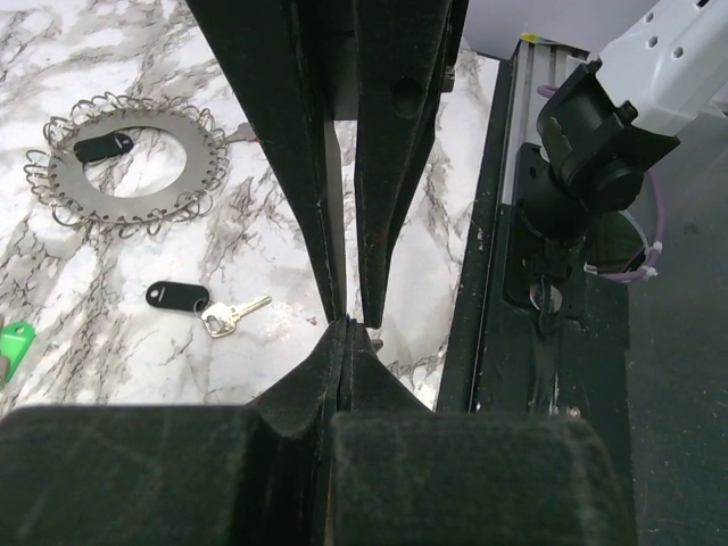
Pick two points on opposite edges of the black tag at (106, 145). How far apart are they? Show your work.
Real size ≈ 4.6 cm
Edges: (77, 154), (130, 139)
Apparent size = √((130 - 77)² + (154 - 139)²) = 55 px
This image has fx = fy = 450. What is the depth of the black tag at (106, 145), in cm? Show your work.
Distance = focal length × real size / apparent size = 450 × 4.6 / 55 = 37.6 cm
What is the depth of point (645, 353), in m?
0.377
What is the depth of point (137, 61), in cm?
46.3
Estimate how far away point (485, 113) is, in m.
0.505
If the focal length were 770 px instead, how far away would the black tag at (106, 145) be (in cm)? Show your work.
Distance = focal length × real size / apparent size = 770 × 4.6 / 55 = 64.4 cm
